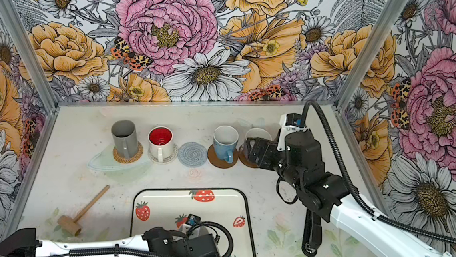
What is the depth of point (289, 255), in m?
0.86
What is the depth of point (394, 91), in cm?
97.8
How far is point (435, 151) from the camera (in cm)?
82.0
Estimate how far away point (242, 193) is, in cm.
96.7
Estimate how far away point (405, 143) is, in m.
0.93
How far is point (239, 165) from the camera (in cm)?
106.0
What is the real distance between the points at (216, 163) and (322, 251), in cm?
41.1
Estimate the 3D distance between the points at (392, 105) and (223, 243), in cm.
70.7
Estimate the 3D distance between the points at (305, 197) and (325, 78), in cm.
77.6
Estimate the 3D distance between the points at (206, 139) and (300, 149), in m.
0.56
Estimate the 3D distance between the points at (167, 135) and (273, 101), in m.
0.53
